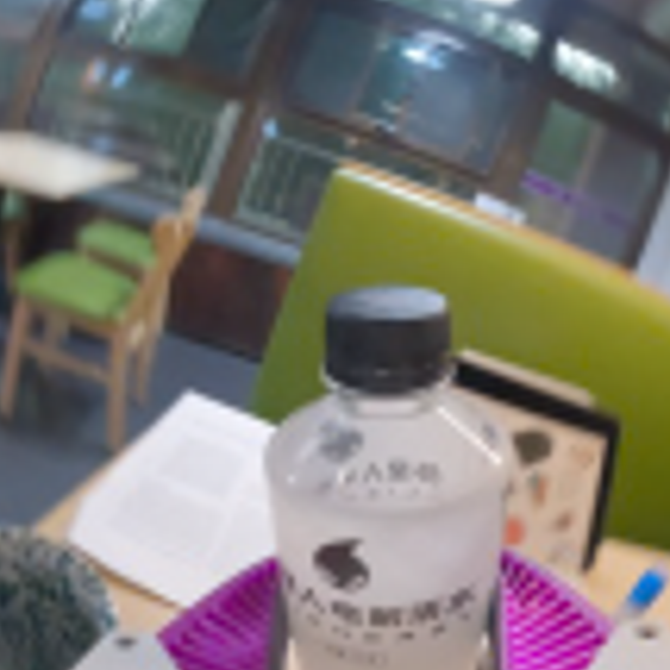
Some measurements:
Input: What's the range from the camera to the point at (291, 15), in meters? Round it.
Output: 2.57 m
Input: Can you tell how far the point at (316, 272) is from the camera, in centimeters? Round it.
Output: 111 cm
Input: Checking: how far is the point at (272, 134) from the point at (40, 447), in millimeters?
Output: 1963 mm
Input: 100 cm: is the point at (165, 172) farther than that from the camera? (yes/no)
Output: yes
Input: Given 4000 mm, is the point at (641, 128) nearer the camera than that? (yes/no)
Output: yes
